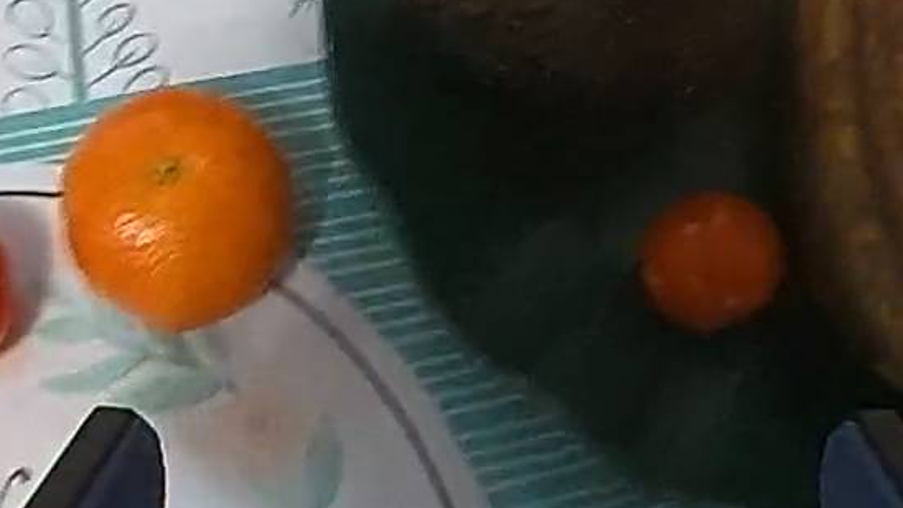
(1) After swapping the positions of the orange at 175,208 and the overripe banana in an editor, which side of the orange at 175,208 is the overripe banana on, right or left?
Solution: left
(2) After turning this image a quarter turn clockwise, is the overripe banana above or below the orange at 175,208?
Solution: below
